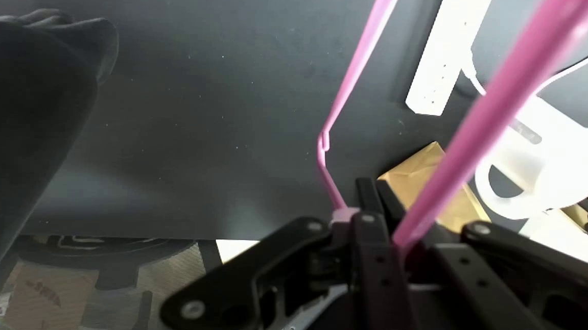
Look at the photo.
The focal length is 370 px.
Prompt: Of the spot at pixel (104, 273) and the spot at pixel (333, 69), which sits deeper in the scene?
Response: The spot at pixel (104, 273).

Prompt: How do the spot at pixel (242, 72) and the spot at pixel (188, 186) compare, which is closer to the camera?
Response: The spot at pixel (242, 72).

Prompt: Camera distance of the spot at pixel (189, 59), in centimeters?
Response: 52.8 centimetres.

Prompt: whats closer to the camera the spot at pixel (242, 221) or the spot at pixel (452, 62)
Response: The spot at pixel (452, 62).

